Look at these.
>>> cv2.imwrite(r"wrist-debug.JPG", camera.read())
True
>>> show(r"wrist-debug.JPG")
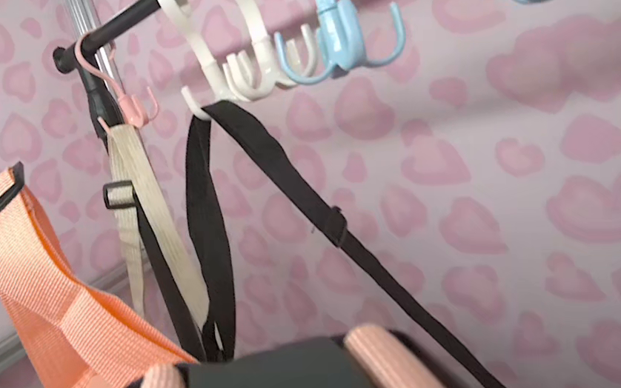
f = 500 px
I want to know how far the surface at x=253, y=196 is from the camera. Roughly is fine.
It's roughly 697 mm from the lens.

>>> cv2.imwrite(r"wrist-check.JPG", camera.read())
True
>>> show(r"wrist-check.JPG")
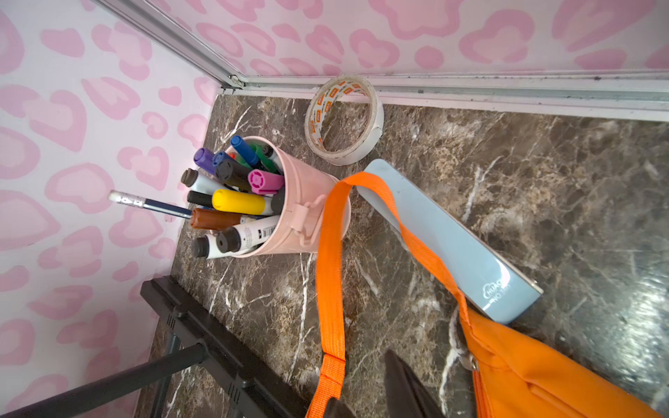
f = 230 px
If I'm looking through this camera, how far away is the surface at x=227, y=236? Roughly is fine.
It's about 189 mm away.

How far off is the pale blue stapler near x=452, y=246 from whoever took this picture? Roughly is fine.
Approximately 212 mm.

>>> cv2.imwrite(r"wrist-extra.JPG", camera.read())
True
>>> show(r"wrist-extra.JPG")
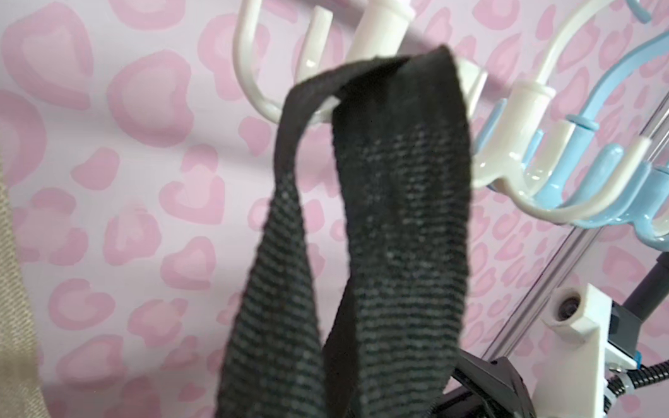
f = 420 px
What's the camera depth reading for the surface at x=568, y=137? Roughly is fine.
204 mm or so.

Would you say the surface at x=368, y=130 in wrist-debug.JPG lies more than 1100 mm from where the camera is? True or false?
False.

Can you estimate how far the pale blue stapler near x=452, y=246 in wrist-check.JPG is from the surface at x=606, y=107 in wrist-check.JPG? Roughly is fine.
roughly 163 mm

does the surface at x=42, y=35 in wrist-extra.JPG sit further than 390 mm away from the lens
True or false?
False.

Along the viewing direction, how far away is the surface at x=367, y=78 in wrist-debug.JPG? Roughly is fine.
Somewhere near 616 mm.

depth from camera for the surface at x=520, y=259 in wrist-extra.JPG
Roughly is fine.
Looks like 795 mm.

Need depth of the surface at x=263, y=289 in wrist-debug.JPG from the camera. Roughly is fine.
It's 708 mm away.

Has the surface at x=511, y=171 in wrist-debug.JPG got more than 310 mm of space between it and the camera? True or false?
True.

